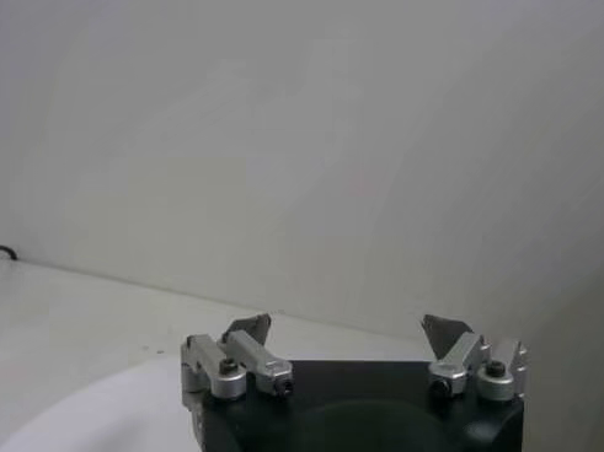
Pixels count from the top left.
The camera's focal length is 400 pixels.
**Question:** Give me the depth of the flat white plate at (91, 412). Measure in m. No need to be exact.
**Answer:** 0.31 meters

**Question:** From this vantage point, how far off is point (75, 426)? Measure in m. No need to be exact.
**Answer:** 0.30 meters

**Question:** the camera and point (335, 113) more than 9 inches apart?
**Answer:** yes

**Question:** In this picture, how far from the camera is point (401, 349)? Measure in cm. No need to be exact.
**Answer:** 52 centimeters

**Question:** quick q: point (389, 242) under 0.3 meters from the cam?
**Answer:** no

